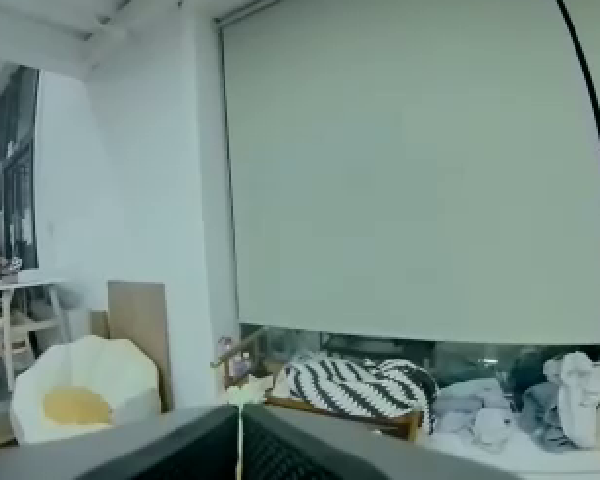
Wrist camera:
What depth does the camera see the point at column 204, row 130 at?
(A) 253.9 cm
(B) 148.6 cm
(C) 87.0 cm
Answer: B
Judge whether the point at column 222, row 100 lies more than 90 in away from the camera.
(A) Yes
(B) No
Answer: B
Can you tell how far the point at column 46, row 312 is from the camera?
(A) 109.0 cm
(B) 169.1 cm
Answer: B
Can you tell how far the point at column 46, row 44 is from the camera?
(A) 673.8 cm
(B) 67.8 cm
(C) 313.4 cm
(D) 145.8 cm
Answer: D
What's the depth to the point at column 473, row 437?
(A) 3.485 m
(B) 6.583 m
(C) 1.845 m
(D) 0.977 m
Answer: D
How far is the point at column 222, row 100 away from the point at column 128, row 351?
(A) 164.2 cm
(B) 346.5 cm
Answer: A
